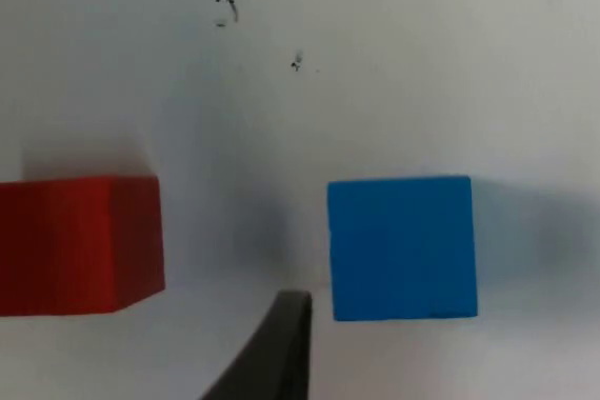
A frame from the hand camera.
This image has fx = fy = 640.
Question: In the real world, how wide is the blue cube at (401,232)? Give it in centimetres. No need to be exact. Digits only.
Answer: 5

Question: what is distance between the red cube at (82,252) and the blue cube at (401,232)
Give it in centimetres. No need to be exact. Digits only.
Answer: 11

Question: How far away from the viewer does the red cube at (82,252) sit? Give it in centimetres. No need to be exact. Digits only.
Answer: 23

